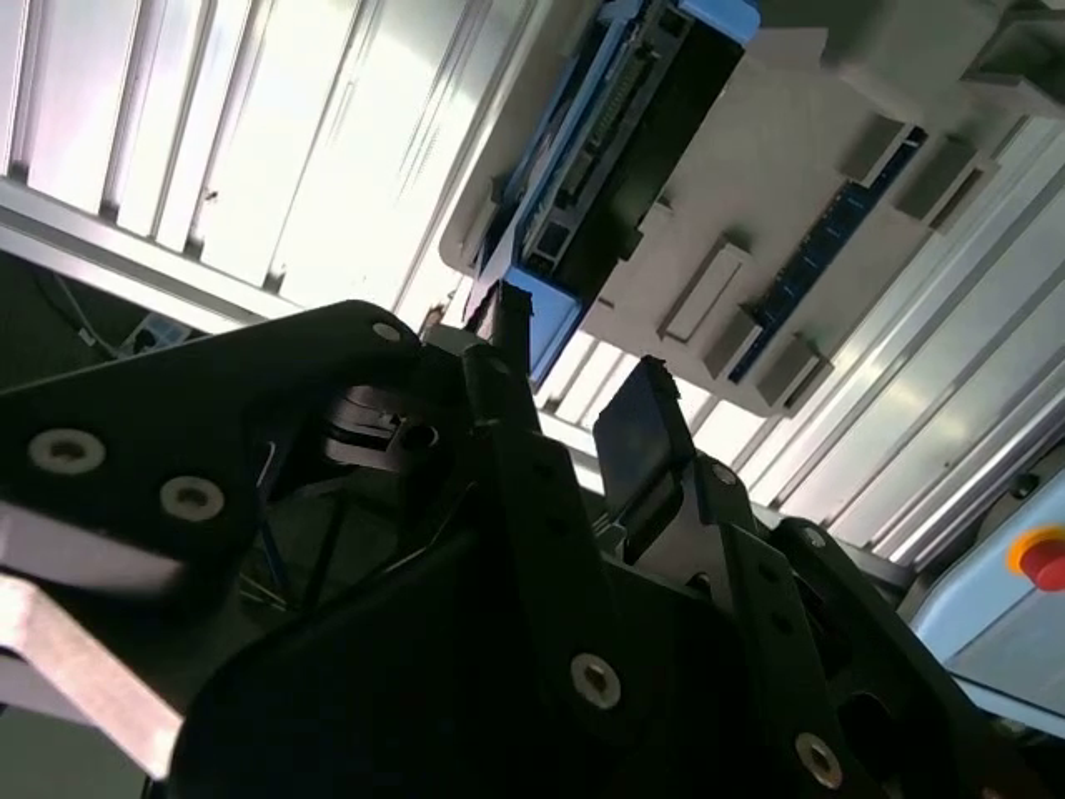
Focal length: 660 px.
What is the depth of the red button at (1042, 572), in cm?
36.4
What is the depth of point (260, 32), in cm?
27.5
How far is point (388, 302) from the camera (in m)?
0.338
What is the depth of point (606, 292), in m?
0.319
